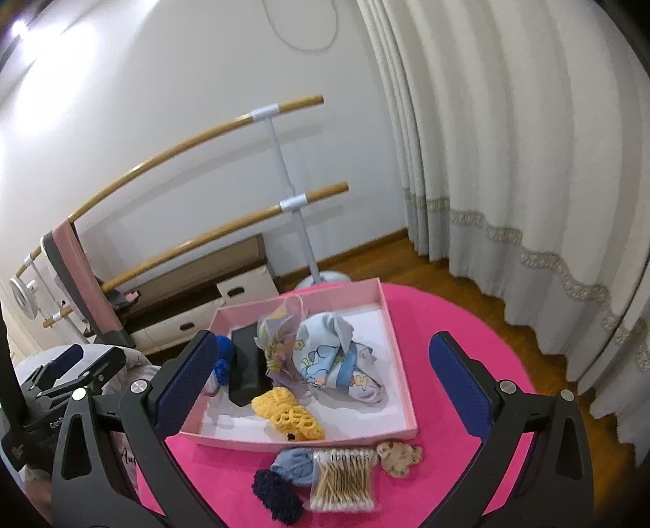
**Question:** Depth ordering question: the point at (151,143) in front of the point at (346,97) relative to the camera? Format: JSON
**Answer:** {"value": true}

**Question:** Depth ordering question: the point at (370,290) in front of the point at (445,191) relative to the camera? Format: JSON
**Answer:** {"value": true}

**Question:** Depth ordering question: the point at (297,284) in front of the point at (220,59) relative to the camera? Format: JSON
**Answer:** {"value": false}

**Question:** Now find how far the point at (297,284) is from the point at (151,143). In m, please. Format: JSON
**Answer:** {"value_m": 1.38}

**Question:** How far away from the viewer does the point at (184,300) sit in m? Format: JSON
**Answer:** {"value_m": 1.35}

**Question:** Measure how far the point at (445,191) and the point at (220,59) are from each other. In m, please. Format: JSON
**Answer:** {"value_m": 1.54}

